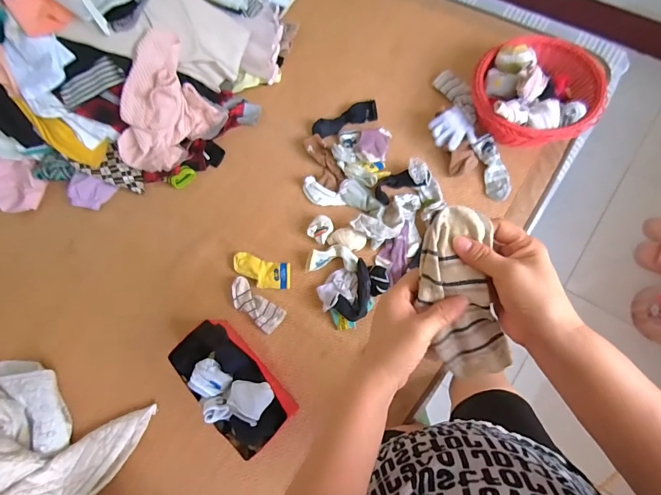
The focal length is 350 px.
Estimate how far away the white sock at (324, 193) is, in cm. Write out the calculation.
Opposite edges: (304, 178), (344, 205)
Real size ~ 12.4 cm
Size in the image = sqrt((344 - 304)**2 + (205 - 178)**2) = 48 px
Depth = focal length * real size / size in the image = 350 * 12.4 / 48 = 90.4 cm
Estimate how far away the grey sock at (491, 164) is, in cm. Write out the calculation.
Opposite edges: (483, 135), (502, 201)
Real size ~ 16.5 cm
Size in the image = sqrt((502 - 483)**2 + (201 - 135)**2) = 69 px
Depth = focal length * real size / size in the image = 350 * 16.5 / 69 = 83.7 cm
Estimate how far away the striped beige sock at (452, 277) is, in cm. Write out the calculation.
Opposite edges: (447, 206), (470, 375)
Real size ~ 16.5 cm
Size in the image = sqrt((470 - 447)**2 + (375 - 206)**2) = 171 px
Depth = focal length * real size / size in the image = 350 * 16.5 / 171 = 33.8 cm
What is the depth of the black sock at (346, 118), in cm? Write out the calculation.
Opposite edges: (311, 131), (377, 108)
Real size ~ 18.6 cm
Size in the image = sqrt((377 - 311)**2 + (131 - 108)**2) = 70 px
Depth = focal length * real size / size in the image = 350 * 18.6 / 70 = 93.0 cm
